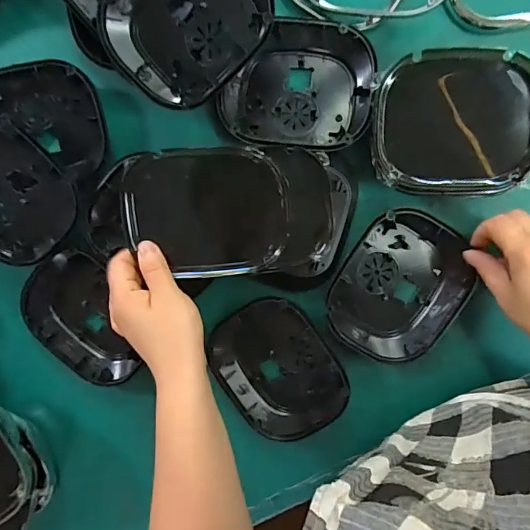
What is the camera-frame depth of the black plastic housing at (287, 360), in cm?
44.8
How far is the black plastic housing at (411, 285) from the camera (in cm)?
42.5
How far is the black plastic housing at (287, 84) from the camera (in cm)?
41.1
